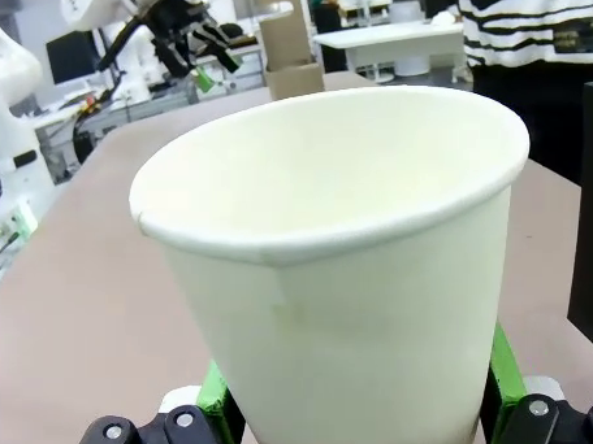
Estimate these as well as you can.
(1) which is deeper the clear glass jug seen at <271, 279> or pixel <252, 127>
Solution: Clear glass jug not visible
(2) Locate the cup and estimate the distance from the camera (inches).
Solution: <336, 288>, 3 inches
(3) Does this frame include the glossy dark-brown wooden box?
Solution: No
(4) distance from camera to pixel <116, 361>? No need to be exact.
Solution: 12 inches
(5) Find out if pixel <26, 168> is farther than 20 inches from the camera
Solution: Yes
